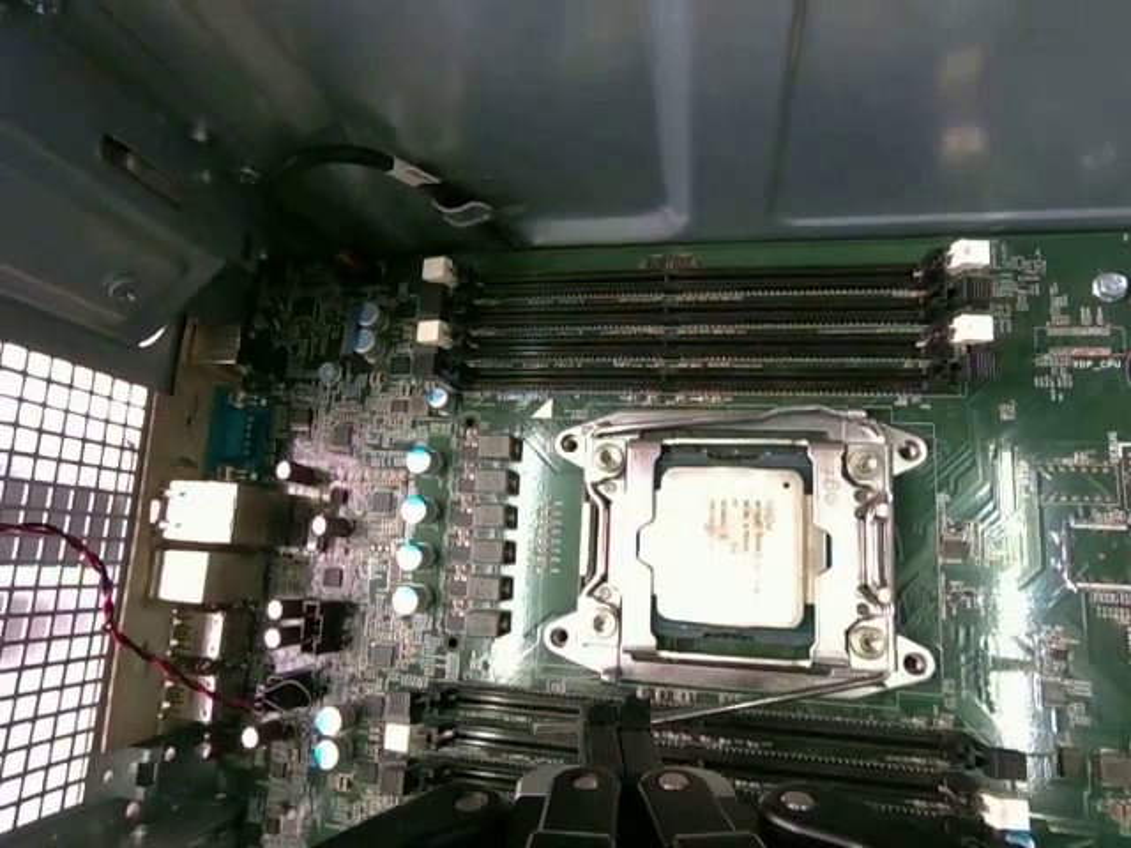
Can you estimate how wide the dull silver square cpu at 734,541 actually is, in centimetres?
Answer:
4.3 centimetres
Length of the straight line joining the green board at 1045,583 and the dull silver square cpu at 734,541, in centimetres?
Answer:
7.9 centimetres
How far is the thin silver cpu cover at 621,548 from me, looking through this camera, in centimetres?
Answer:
Its depth is about 19.5 centimetres.
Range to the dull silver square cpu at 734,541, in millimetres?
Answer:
187 millimetres, roughly.
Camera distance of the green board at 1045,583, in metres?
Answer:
Estimated at 0.178 metres.
